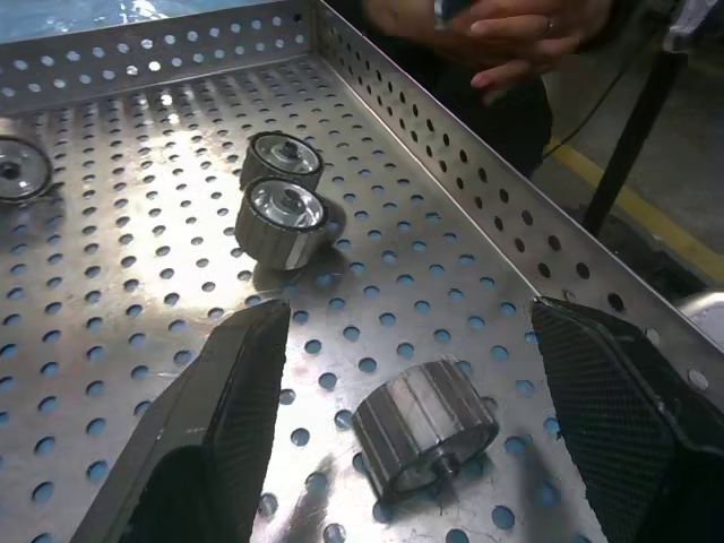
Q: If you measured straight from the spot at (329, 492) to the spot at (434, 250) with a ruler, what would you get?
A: 110 millimetres
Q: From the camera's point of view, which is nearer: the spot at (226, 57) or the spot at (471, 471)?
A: the spot at (471, 471)
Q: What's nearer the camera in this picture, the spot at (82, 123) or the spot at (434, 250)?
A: the spot at (434, 250)
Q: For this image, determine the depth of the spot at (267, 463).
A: 83 millimetres
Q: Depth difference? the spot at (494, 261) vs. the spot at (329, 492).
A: 59 millimetres
